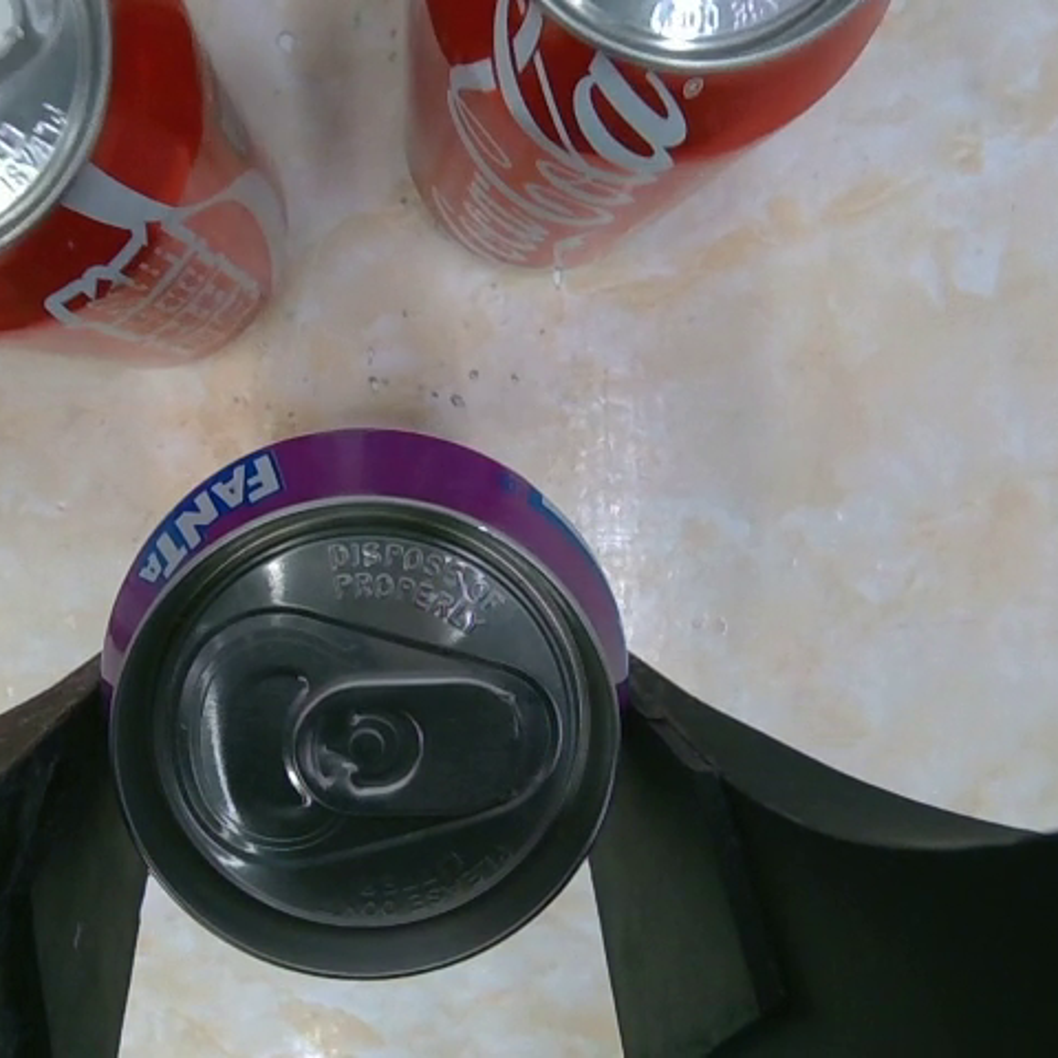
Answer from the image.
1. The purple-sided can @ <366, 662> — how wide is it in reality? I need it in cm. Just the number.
5.7
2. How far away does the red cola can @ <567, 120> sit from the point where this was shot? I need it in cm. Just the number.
11.0
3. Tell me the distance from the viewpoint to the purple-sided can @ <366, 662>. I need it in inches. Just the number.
3.7
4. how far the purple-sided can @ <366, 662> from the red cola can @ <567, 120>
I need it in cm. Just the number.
7.3
